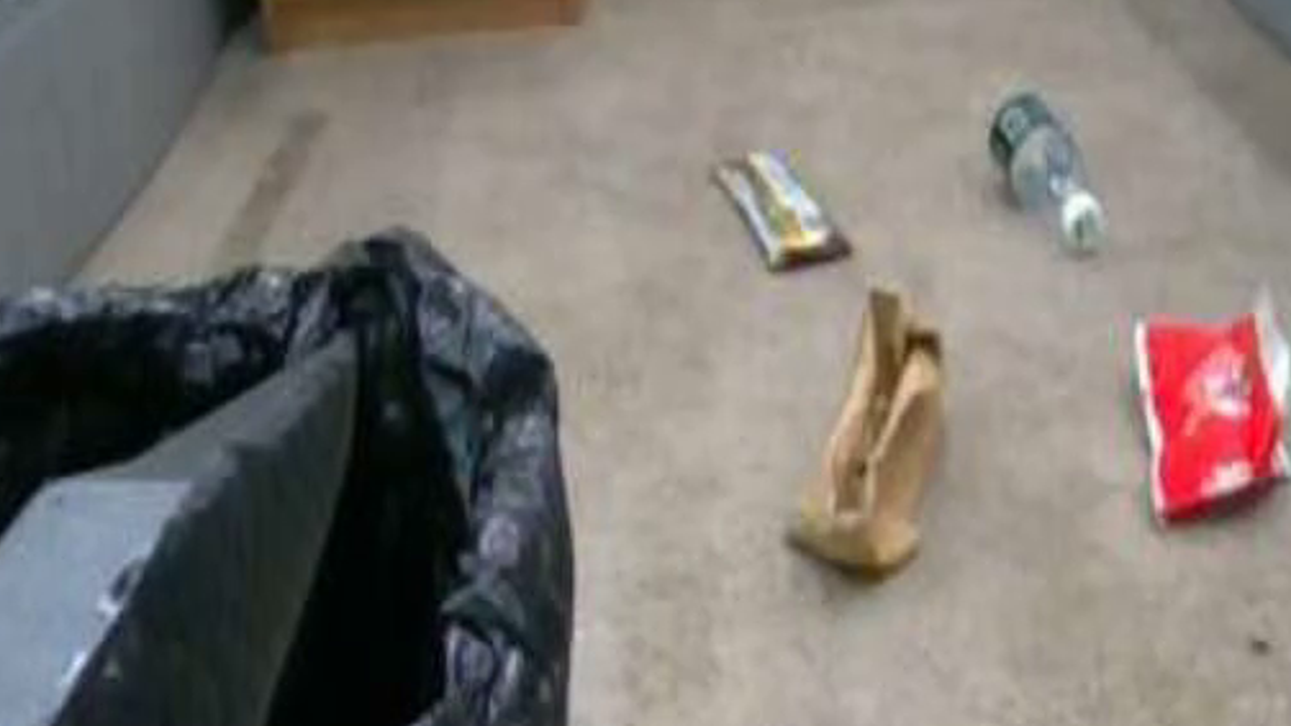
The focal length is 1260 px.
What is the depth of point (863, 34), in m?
1.510
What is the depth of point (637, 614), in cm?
74.3
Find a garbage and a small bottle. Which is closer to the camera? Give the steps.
Garbage: pixel (855, 522), depth ≈ 72.4 cm
Small bottle: pixel (1035, 150), depth ≈ 109.5 cm
Compare the depths: 72.4 < 109.5
Answer: garbage
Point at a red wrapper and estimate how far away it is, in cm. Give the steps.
Position in the image: (1215, 380)
Opposite edges: (1146, 417), (1287, 401)
Span in pixels = √((1287 - 1146)² + (417 - 401)²) = 142 px
Physical span ≈ 8.9 cm
Depth = focal length × physical span / span in pixels = 1260 × 8.9 / 142 = 79.0 cm
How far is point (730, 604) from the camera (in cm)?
74.6
